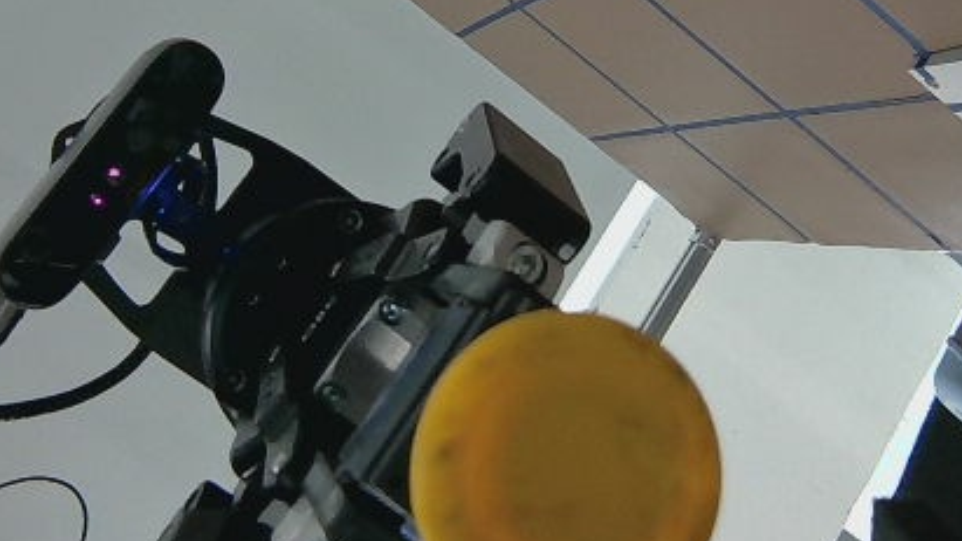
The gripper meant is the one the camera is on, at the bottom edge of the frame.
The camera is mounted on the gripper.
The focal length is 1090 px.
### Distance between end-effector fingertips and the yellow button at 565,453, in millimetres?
~24 mm

